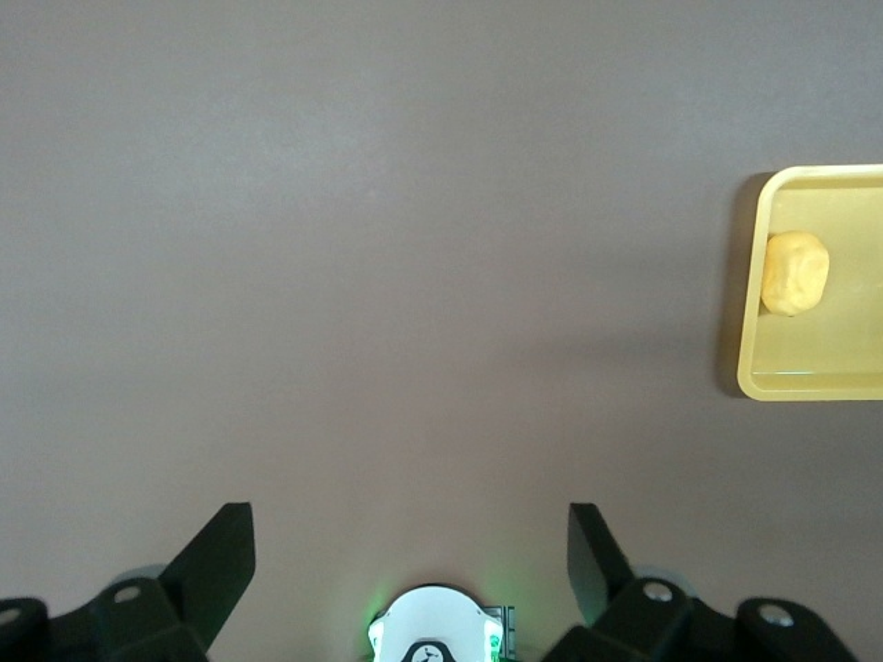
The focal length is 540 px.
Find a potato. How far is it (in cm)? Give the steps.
Position in the image: (795, 271)
Opposite edges: (789, 314), (801, 232)
Size in the image = √((801 - 789)² + (314 - 232)²) = 83 px
True size ≈ 8.8 cm
Distance = focal length × true size / size in the image = 540 × 8.8 / 83 = 57.3 cm
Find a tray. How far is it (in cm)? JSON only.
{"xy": [816, 379], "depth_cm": 63.0}
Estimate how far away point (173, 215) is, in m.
0.617
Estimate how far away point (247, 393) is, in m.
0.667
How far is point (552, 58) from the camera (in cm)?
56.2
